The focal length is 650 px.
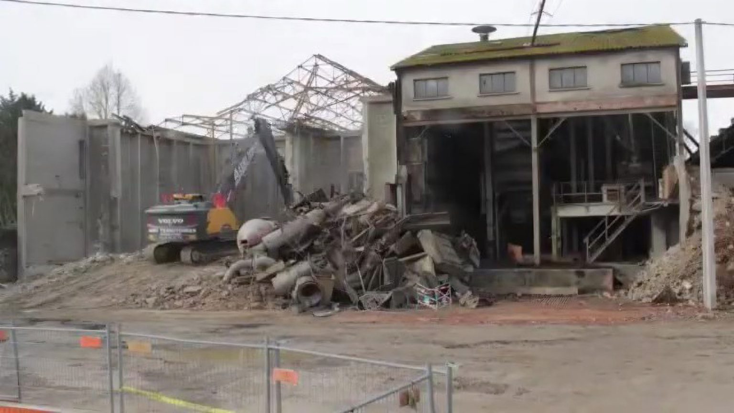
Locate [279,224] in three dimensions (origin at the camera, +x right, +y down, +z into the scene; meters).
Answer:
(-3.45, 0.73, 25.72)

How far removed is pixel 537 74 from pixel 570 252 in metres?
9.80

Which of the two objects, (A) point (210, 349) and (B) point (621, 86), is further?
(B) point (621, 86)

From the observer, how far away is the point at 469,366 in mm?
12141

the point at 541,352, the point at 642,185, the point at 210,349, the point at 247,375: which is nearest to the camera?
the point at 247,375

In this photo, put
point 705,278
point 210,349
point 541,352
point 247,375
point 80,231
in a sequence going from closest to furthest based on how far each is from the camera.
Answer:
point 247,375 < point 210,349 < point 541,352 < point 705,278 < point 80,231

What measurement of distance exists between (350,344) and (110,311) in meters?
11.3

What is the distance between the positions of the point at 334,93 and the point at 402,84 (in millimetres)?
15262

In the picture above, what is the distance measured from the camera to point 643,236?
32219 mm

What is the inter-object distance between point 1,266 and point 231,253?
13.1 metres

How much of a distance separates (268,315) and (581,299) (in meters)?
11.4

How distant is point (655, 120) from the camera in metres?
26.9

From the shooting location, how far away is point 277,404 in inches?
246

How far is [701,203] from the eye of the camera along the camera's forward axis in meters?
22.7

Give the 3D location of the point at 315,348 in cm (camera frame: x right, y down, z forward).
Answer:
(-114, 315, 1446)

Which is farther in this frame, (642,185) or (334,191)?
(334,191)

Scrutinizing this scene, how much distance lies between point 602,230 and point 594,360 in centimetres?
2005

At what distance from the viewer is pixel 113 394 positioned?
7734 millimetres

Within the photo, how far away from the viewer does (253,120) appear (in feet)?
95.3

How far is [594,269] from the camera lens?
81.9ft

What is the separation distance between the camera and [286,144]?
3809 centimetres

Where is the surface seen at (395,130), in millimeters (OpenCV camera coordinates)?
(1366, -3640, 31219)
